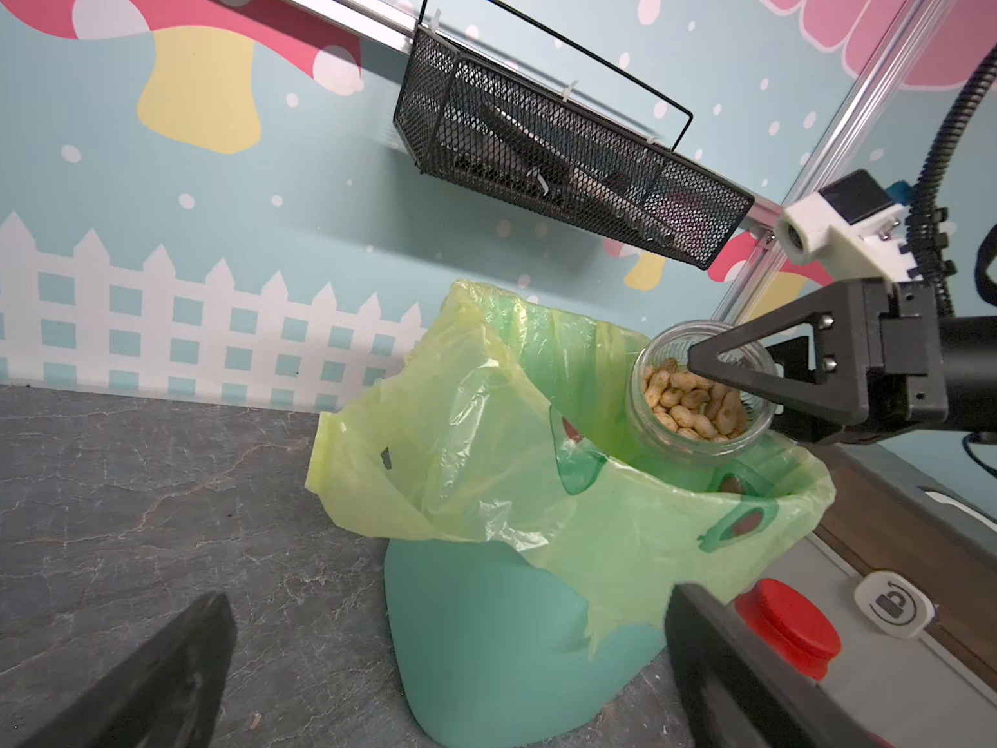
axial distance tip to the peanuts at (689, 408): 17.4 centimetres
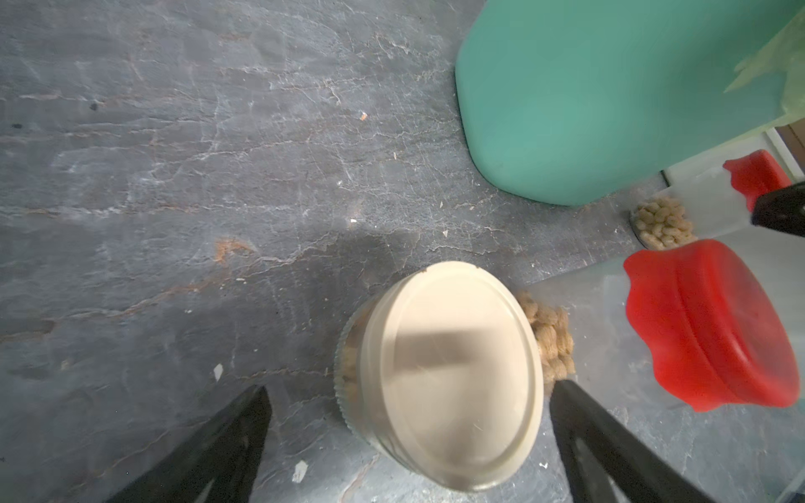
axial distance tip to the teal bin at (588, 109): 14.0 centimetres
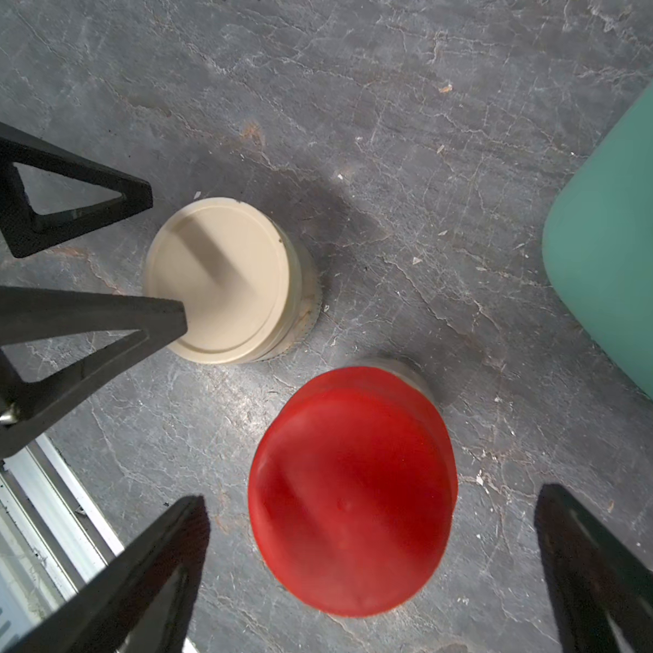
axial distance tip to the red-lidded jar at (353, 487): 1.6 centimetres
